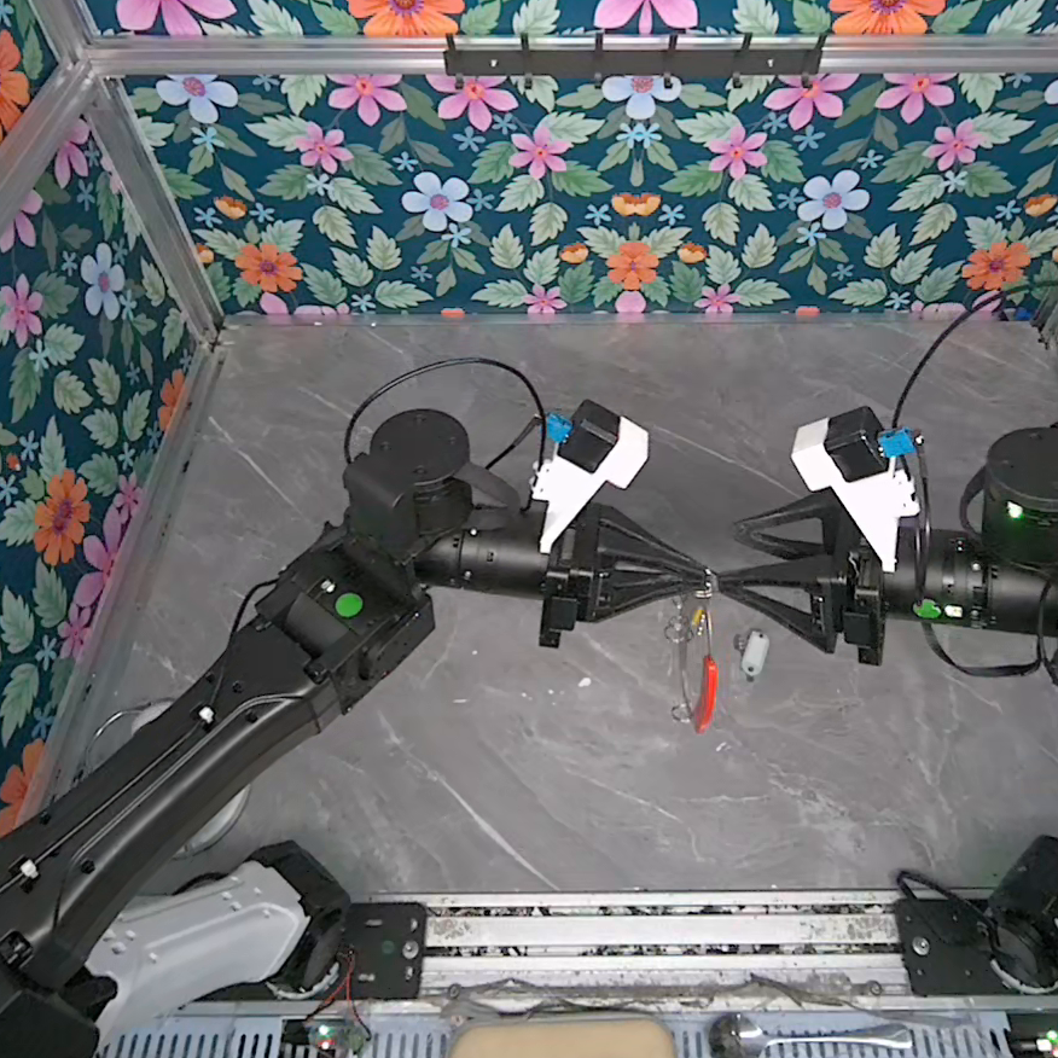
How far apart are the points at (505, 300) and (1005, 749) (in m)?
0.809
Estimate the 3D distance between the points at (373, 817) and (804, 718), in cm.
42.9
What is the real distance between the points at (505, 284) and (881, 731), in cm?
72.5
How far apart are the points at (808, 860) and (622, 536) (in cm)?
45.6
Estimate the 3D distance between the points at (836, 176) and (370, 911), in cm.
93.9
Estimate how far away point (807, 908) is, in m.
0.788
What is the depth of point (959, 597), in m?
0.507
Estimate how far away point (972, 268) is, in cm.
121.2
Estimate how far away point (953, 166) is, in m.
1.086
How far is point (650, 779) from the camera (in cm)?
85.2
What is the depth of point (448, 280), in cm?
121.5
